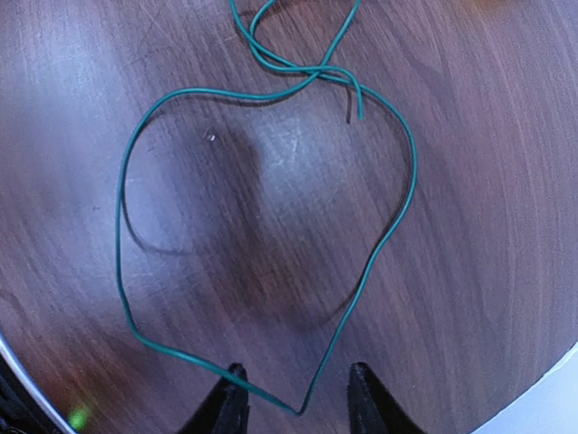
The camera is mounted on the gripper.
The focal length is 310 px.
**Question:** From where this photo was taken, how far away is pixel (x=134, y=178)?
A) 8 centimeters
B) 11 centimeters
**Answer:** B

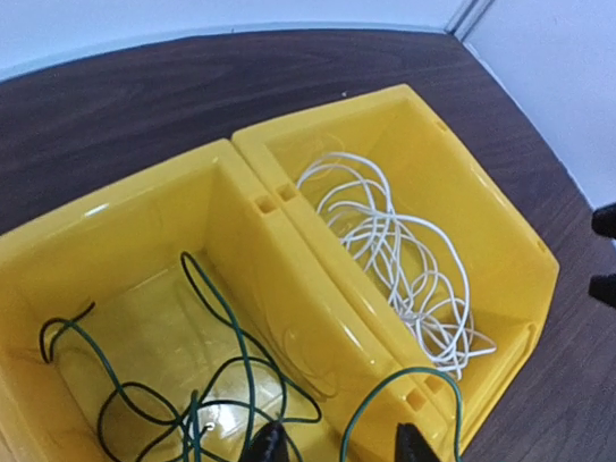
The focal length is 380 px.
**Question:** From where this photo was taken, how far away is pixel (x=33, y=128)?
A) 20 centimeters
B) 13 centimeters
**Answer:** A

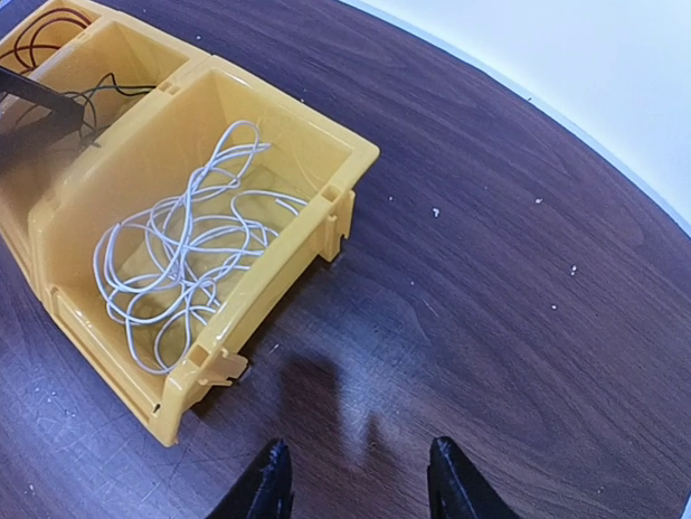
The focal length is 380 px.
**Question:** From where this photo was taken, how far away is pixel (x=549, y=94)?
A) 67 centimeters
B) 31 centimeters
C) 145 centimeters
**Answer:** B

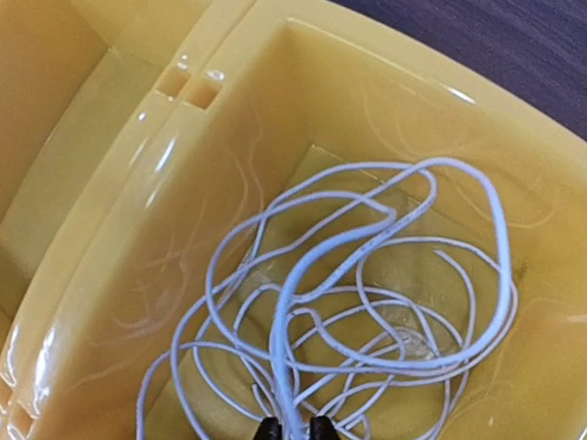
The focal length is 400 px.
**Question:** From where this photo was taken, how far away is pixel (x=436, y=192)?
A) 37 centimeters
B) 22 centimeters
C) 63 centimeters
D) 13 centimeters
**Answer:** D

